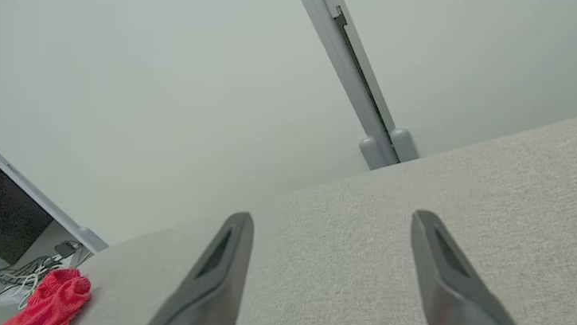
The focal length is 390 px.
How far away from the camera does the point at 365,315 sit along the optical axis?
0.316 m

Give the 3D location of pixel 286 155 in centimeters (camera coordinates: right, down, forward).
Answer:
(-0.4, -1.5, 90.4)

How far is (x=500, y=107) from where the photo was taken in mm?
702

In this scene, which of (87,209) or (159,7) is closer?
(159,7)

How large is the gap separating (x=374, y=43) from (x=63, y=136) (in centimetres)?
82.0

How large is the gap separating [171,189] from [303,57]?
0.541m

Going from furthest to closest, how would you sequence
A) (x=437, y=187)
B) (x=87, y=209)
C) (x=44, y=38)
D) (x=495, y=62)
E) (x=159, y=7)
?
(x=87, y=209) → (x=44, y=38) → (x=159, y=7) → (x=495, y=62) → (x=437, y=187)

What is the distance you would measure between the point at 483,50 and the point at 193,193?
2.530ft

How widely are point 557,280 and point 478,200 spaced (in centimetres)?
11.0

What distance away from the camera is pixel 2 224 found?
1.719 m

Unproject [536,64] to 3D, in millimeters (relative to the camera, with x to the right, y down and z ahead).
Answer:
(427, -169, 638)

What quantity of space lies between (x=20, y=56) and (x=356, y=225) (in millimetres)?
892

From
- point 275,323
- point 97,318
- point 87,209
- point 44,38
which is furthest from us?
point 87,209

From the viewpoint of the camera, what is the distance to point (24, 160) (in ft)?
3.712

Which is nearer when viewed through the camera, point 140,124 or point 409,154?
point 409,154

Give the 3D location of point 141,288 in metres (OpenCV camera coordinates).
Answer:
(-0.195, 0.167, 0.539)

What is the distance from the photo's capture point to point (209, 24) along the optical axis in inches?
30.02

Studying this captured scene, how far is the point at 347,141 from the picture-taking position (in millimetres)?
838

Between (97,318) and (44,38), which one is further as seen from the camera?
(44,38)

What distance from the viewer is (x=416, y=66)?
2.293 ft

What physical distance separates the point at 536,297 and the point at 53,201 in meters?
1.290

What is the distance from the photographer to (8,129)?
1.068 metres

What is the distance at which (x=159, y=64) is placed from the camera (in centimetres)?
84.6
